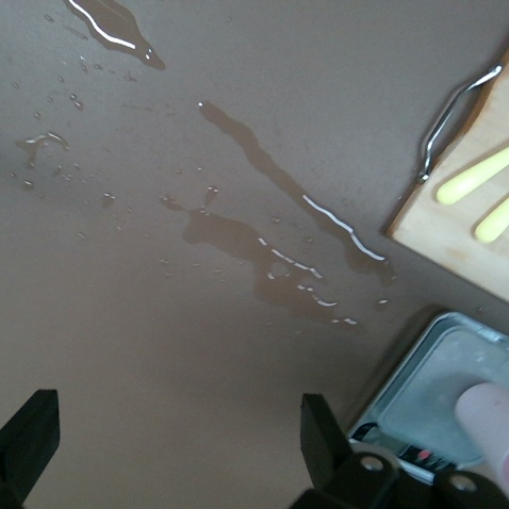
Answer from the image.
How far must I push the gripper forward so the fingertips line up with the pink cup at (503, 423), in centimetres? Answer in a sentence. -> Ignoring sideways offset, the pink cup at (503, 423) is ahead of the fingertips along the tool axis by 20.7 cm.
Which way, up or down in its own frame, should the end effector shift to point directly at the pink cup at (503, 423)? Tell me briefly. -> It's down.
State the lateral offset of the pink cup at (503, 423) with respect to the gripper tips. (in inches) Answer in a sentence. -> Compared with the fingertips, the pink cup at (503, 423) sits off to the side by 11.2 in to the right.
